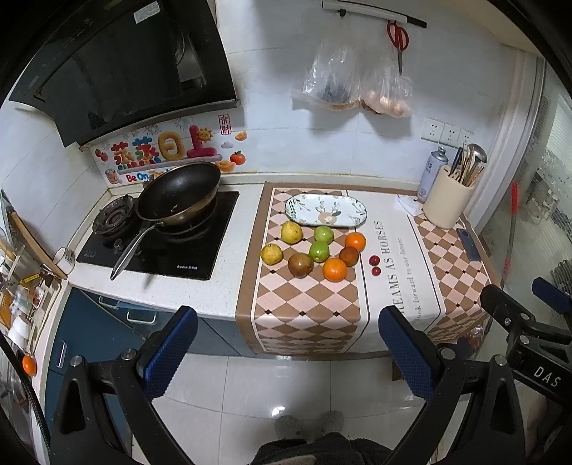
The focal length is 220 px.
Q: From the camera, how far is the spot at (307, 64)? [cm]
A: About 50.4cm
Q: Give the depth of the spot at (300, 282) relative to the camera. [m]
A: About 0.568m
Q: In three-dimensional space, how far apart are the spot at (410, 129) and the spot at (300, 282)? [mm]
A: About 668mm
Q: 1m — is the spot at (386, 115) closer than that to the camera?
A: Yes
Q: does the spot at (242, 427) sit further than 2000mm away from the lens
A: No
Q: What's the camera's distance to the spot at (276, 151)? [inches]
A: About 30.3in
